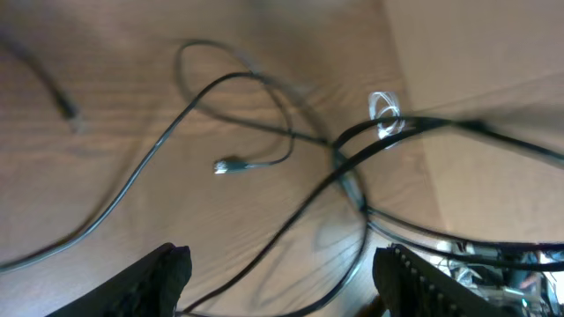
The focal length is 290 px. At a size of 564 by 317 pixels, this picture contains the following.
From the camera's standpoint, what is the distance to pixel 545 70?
635 mm

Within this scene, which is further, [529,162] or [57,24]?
[529,162]

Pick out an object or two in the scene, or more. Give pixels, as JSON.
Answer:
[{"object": "white cable", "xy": [386, 107]}]

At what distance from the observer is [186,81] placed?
35.1 cm

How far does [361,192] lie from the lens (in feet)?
1.918

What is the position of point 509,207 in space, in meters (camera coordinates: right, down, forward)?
(0.587, 0.125, 0.736)

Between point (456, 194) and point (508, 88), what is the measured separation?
305 millimetres

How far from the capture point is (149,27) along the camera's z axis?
329mm

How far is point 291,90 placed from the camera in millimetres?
487

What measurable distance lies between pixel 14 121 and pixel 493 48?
89.5cm

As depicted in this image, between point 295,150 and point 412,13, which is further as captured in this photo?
point 412,13

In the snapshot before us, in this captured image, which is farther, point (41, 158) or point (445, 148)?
point (445, 148)

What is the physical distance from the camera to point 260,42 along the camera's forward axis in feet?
1.488

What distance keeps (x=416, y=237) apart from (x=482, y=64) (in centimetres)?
46.6

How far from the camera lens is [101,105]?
0.281m

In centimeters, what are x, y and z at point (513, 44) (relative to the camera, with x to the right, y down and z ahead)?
(53.7, -26.9, 66.3)

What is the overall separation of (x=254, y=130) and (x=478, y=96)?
64.2 cm

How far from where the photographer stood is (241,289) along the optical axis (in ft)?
1.165
